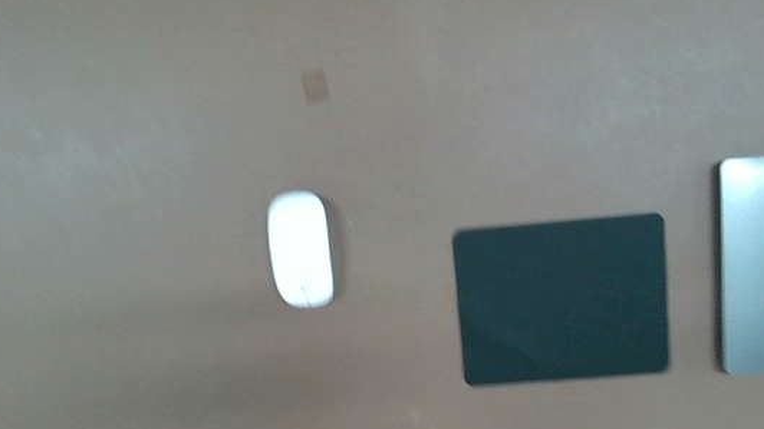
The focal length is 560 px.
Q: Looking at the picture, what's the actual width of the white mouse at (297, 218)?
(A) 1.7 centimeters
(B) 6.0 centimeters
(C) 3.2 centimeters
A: B
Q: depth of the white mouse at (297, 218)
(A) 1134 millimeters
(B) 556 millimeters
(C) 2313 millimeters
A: B
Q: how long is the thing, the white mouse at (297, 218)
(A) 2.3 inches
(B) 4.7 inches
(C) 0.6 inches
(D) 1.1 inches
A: B
